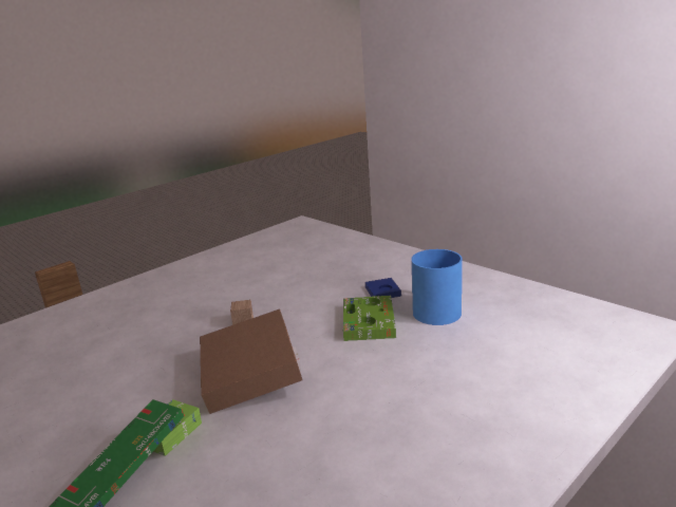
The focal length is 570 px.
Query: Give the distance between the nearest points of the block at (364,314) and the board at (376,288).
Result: approximately 0.019 m
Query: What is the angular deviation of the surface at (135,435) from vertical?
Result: approximately 80 degrees
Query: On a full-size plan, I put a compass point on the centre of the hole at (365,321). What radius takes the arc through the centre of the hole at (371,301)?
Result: approximately 0.072 m
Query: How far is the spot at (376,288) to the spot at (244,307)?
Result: approximately 0.260 m
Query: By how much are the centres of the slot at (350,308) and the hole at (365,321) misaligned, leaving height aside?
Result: approximately 0.055 m
